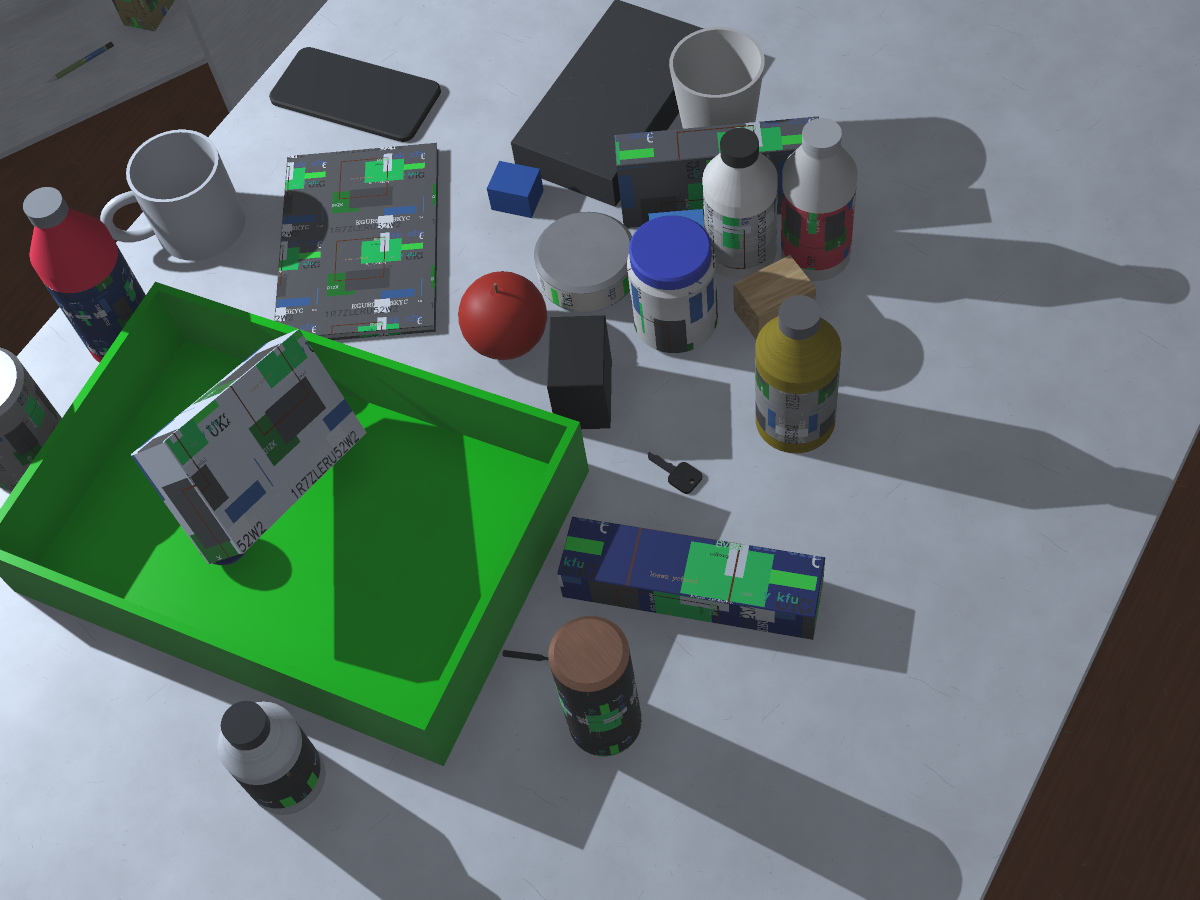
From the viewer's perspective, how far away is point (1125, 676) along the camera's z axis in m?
1.839

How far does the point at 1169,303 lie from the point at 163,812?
34.42 inches

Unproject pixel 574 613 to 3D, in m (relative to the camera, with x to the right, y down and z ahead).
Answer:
(-0.019, 0.123, 1.173)

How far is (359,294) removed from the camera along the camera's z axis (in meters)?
1.329

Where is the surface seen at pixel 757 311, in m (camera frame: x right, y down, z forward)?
(0.126, -0.111, 1.250)

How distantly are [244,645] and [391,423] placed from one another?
0.215 metres

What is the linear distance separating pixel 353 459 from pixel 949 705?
0.500 meters

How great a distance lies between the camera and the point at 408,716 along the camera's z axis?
41.87 inches

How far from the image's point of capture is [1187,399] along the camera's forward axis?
1.219 meters

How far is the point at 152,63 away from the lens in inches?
97.22

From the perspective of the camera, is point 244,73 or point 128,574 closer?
point 128,574

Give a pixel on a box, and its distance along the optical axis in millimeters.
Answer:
(580, 370), 1203 millimeters

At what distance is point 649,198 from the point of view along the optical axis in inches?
51.87

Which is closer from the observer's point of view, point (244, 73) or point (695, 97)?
point (695, 97)

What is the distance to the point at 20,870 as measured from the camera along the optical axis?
1.111 metres

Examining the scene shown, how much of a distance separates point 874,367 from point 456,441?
34.2cm

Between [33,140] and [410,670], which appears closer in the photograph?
[410,670]

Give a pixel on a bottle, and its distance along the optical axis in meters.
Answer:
(270,756), 1.042 meters

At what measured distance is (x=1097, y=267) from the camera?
50.73 inches
